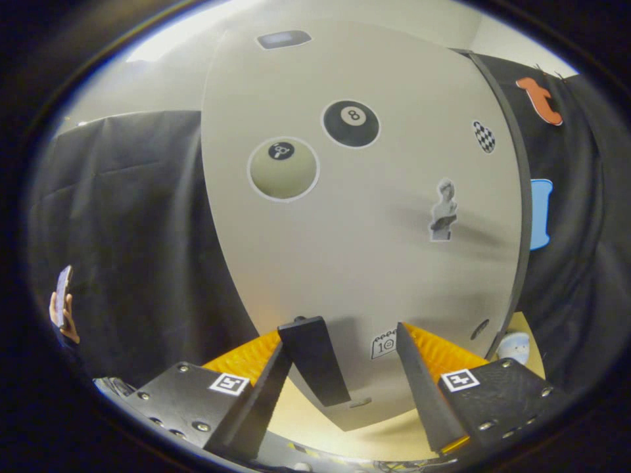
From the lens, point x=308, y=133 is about 112mm away.
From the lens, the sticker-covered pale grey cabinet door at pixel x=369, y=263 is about 132mm away.
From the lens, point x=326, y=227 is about 122mm away.
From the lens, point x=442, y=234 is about 142mm away.
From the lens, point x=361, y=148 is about 119mm away.
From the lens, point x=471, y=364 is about 61mm away.
